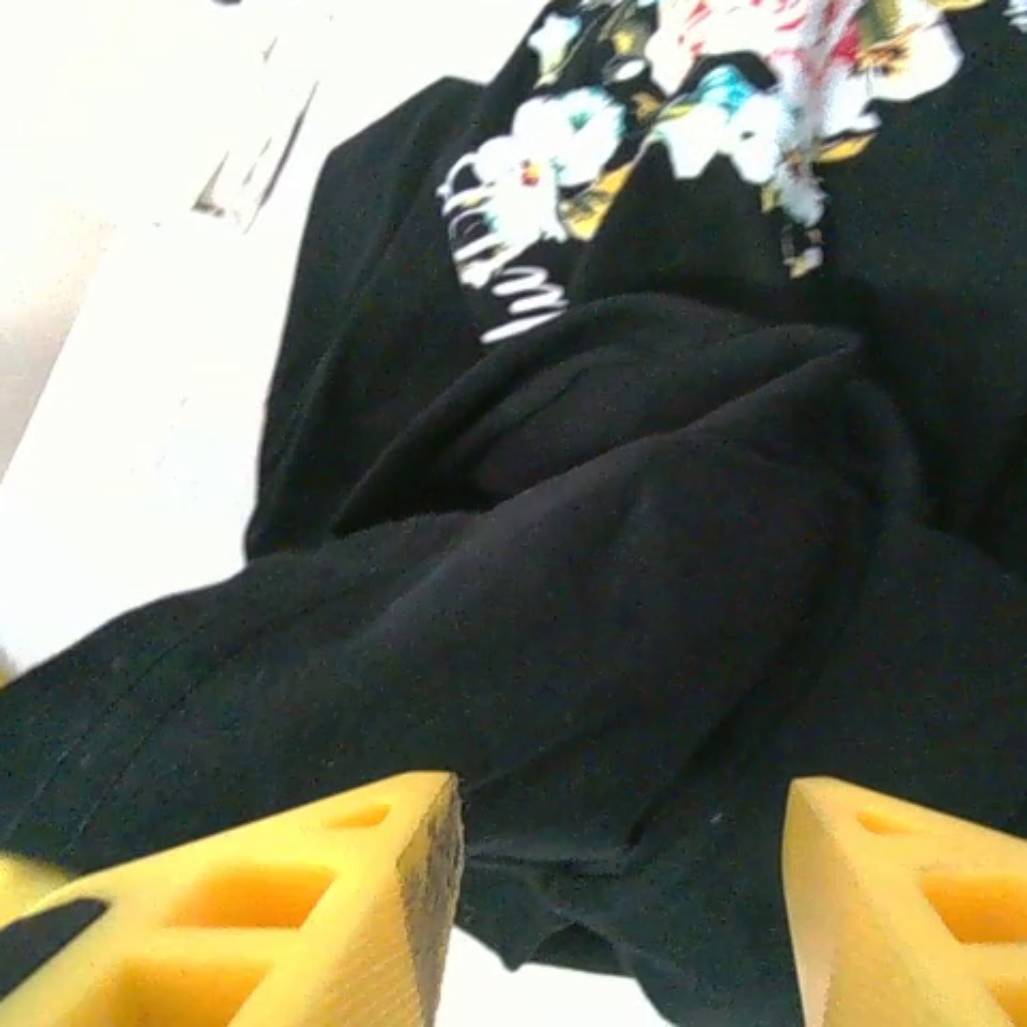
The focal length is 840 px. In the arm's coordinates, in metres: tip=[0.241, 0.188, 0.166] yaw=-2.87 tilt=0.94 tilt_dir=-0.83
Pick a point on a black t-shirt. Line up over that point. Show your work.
Black t-shirt: at (681, 557)
Spot straight below the gripper: (917, 812)
Offset right in the image ≈ -0.014 m
Offset up in the image ≈ 0.042 m
Image right, in the arm's axes = (cos(yaw), sin(yaw)) = (cos(-2.87), sin(-2.87)) = (-0.963, -0.268)
Image up, in the arm's axes = (-sin(yaw), cos(yaw)) = (0.268, -0.963)
Move = offset right × image right + offset up × image up = -0.014 × (-0.963, -0.268) + 0.042 × (0.268, -0.963) = (0.025, -0.037) m
New position = tip + move = (0.241, 0.188) + (0.025, -0.037) = (0.266, 0.151) m
Distance to move = √(0.025² + (-0.037)²) = 0.045 m
Lined up before the move (within 0.02 m)? 0.045 ≥ 0.02, so no
